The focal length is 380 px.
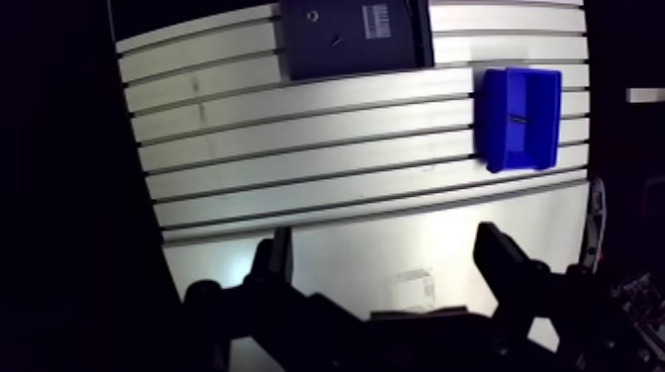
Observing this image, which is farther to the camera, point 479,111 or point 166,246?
point 166,246

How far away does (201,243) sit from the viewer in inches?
24.11

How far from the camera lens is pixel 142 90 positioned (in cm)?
53.7

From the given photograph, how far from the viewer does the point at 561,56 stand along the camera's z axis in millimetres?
526

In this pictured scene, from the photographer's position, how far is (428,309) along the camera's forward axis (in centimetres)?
66.7

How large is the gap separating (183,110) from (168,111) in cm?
2.5

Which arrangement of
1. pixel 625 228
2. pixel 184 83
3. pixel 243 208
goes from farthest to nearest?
pixel 625 228 > pixel 243 208 > pixel 184 83

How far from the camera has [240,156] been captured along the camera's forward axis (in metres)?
0.58

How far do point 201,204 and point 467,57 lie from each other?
0.48 metres

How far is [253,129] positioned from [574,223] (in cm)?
61.9

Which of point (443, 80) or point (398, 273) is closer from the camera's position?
point (443, 80)

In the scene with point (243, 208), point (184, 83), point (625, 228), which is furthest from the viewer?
point (625, 228)

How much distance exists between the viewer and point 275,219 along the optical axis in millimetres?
614

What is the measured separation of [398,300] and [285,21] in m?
0.50

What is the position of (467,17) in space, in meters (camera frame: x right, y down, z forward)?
(0.230, -0.266, 0.510)

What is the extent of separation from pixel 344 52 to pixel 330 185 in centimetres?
20.5

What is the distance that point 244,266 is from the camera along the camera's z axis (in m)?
0.63

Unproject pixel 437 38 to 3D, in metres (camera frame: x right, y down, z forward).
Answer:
(0.181, -0.230, 0.522)

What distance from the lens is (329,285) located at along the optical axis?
25.49 inches

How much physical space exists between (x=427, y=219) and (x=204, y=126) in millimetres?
385

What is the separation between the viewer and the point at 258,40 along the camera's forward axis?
0.52 m

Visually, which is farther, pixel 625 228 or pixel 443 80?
pixel 625 228

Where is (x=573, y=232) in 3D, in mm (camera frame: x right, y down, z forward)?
(503, 83, 623)
